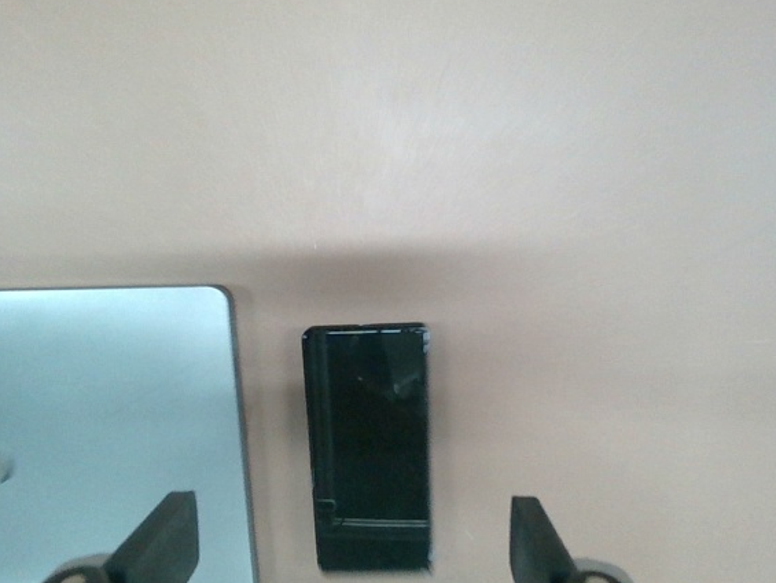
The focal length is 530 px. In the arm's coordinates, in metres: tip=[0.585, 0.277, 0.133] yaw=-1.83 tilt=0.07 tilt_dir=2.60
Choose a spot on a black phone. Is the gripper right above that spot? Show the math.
Black phone: pixel (366, 373)
Spot straight below the gripper: (377, 378)
Offset right in the picture ≈ -0.006 m
Offset up in the picture ≈ 0.004 m
Picture right, in the arm's axes = (cos(yaw), sin(yaw)) = (cos(-1.83), sin(-1.83)) = (-0.256, -0.967)
Picture up, in the arm's axes = (-sin(yaw), cos(yaw)) = (0.967, -0.256)
Move = offset right × picture right + offset up × picture up = -0.006 × (-0.256, -0.967) + 0.004 × (0.967, -0.256) = (0.005, 0.005) m
New position = tip + move = (0.585, 0.277) + (0.005, 0.005) = (0.590, 0.282) m
Length of the move = √(0.005² + 0.005²) = 0.007 m
Lined up (within 0.02 m)? 0.007 < 0.02, so yes
